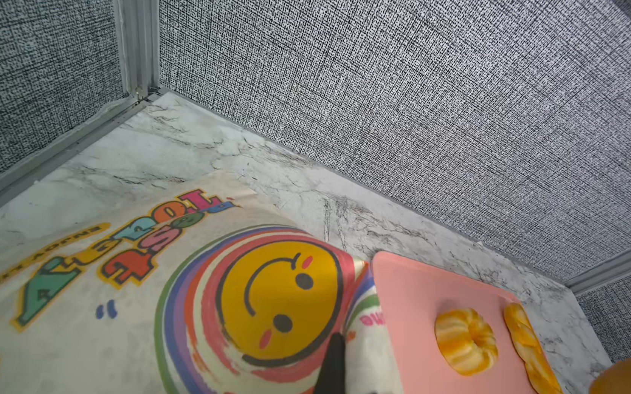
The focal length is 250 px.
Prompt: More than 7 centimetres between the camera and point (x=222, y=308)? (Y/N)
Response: Y

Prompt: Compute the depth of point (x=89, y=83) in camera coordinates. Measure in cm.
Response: I'd say 43.8 centimetres.

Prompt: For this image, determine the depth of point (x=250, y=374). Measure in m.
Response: Its depth is about 0.104 metres.

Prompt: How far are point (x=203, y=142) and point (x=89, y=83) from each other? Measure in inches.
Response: Just about 7.1 inches.

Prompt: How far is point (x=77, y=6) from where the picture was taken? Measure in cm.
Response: The camera is 37.7 centimetres from point (x=77, y=6).

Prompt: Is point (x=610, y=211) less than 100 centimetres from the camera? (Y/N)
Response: Y

